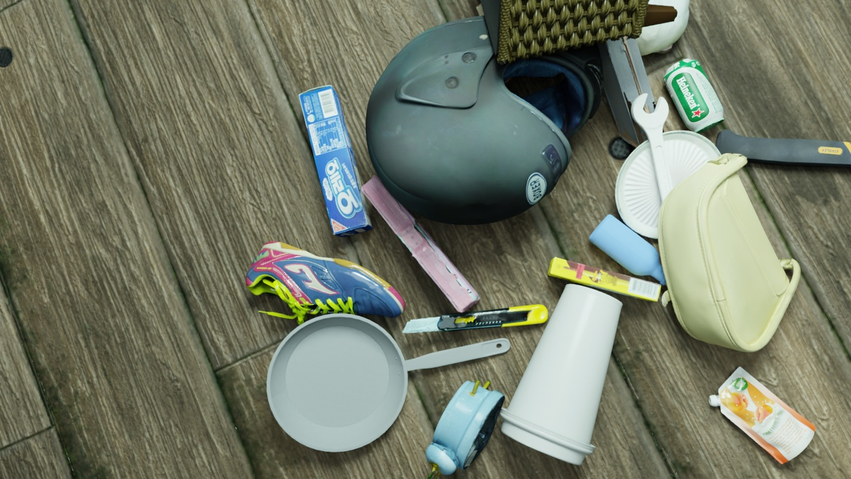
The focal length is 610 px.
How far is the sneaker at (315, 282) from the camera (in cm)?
90.6
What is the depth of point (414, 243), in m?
0.873
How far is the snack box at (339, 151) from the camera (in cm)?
93.6
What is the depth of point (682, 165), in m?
0.851
